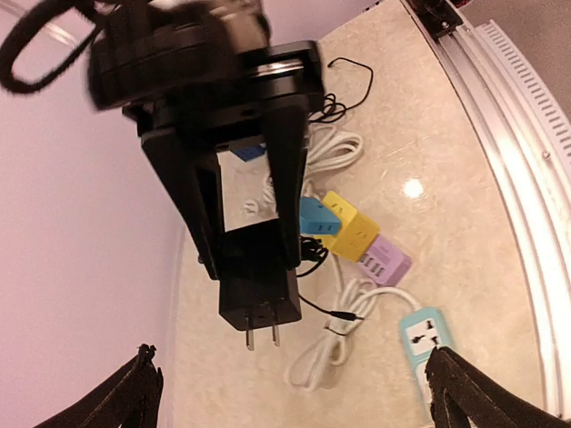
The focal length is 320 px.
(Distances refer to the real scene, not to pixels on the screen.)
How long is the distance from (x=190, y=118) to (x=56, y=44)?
37.53 inches

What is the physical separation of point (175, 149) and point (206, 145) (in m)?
0.028

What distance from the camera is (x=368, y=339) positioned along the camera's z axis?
38.8 cm

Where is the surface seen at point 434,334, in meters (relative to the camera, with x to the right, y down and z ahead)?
(0.161, 0.131, 0.307)

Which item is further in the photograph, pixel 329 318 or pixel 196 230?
pixel 329 318

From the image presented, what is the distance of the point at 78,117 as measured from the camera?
70.4 centimetres

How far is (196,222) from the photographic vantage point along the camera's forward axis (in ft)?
0.474

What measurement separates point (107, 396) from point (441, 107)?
1.661 ft

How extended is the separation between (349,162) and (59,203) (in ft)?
2.079

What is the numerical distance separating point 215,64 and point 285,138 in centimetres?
6.8

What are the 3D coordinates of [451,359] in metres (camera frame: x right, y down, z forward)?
(0.048, 0.042, 0.078)

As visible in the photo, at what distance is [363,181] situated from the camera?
488 mm

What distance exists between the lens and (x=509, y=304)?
11.16 inches

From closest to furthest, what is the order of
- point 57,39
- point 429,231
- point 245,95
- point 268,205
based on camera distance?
point 245,95
point 429,231
point 268,205
point 57,39

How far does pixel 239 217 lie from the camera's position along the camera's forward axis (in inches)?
26.50

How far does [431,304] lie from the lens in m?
0.349

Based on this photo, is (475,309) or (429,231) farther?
(429,231)

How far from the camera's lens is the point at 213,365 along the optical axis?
567mm

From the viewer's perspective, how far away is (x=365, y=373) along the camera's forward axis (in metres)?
0.370

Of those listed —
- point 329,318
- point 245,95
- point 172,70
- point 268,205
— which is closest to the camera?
point 172,70

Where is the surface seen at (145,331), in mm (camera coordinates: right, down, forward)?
(-330, 277, 677)

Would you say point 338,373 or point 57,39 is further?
point 57,39

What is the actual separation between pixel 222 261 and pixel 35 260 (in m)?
0.628
